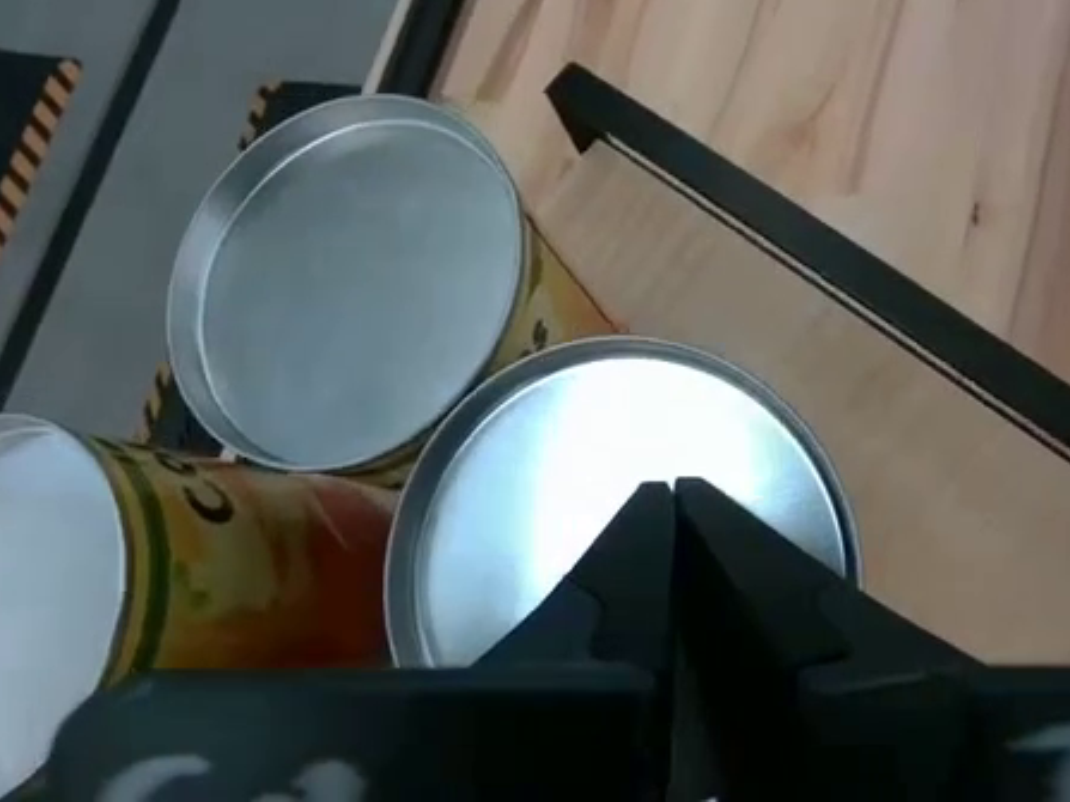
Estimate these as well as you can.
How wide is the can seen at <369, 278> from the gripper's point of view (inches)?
2.6 in.
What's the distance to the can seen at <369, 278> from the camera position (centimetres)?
13.0 cm.
